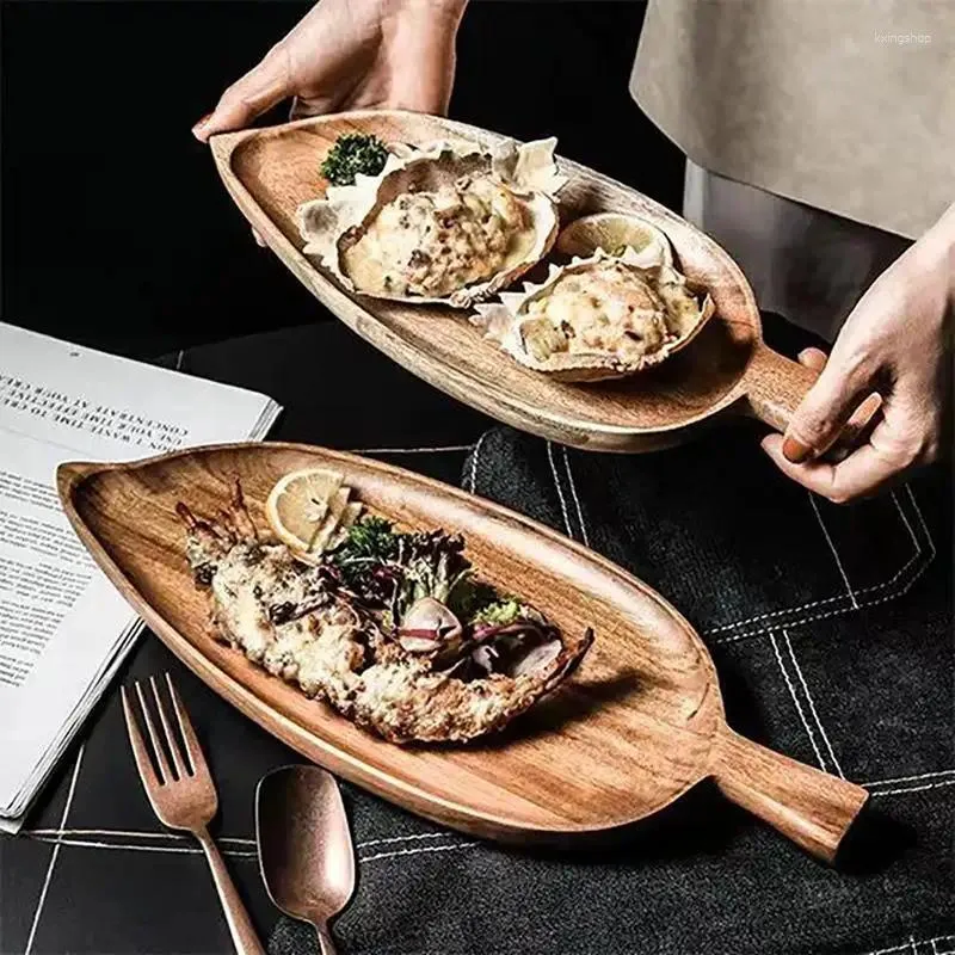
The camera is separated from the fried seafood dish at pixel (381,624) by 110.6 cm.
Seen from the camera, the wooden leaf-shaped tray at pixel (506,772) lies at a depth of 107.3 cm.
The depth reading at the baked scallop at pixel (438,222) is 121.0 cm.
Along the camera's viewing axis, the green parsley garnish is 125.9 cm out.
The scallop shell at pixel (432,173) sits 125.5 cm from the camera.
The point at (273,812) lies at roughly 106.2 cm from the camera.
